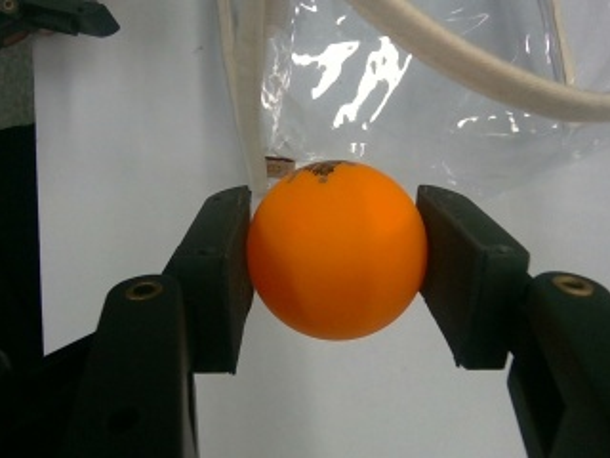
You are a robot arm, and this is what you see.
Query: How far away from the viewer does pixel column 530, row 187 sit? [inches] Roughly is fine. Just the number.
Result: 11
Query: How far away from the viewer does pixel column 311, row 23 sit? [inches] Roughly is fine. Just the number.
Result: 12
Query: How far away from the viewer does pixel column 248, row 266 sit? [inches] Roughly is fine. Just the number.
Result: 4
Query: How far away from the viewer does pixel column 336, row 355 sit? [inches] Roughly is fine. Just the number.
Result: 11
Query: How far away from the viewer does pixel column 458, row 382 sit? [inches] Roughly is fine. Just the number.
Result: 11
Query: How far away from the viewer does pixel column 65, row 161 sit? [inches] Roughly is fine. Just the number.
Result: 12
Query: Could you check if pixel column 46, row 415 is closer to the camera than 1.3 inches?
Result: No
